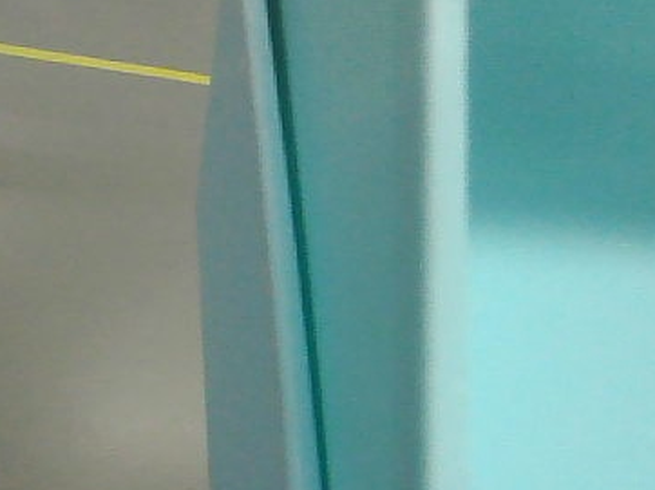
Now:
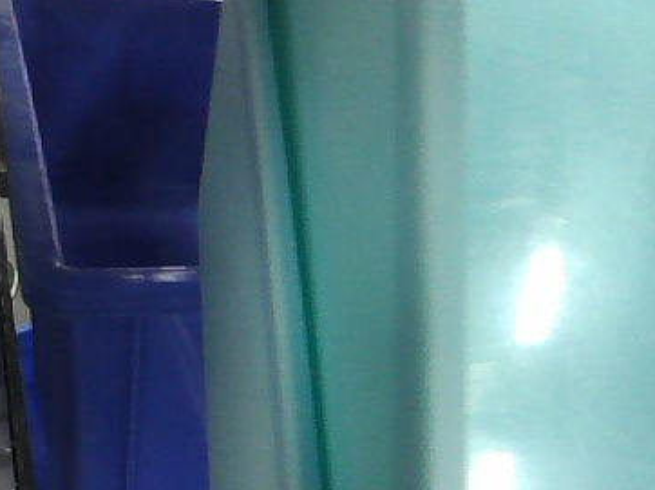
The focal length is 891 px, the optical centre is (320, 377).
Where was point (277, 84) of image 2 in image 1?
[280, 87]
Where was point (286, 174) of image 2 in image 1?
[289, 176]
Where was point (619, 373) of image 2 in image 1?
[622, 373]
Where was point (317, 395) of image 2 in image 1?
[319, 393]
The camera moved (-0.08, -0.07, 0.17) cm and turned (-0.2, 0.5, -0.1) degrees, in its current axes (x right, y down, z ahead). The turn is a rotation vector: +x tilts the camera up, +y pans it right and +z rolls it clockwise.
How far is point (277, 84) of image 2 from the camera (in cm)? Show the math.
Match in image 1: (280, 87)
Lens distortion: small
Without the rotation = (280, 87) rotated by (0.2, -0.5, 0.1) degrees = (273, 83)
Shift in x = 273 - 277 = -4 px, too small to triangulate
Estimated depth: about 12.3 cm
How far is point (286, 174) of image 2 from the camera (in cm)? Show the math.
Match in image 1: (289, 176)
Lens distortion: small
Without the rotation = (289, 176) rotated by (0.2, -0.5, 0.1) degrees = (282, 173)
Shift in x = 282 - 286 = -4 px, too small to triangulate
Estimated depth: about 12.1 cm
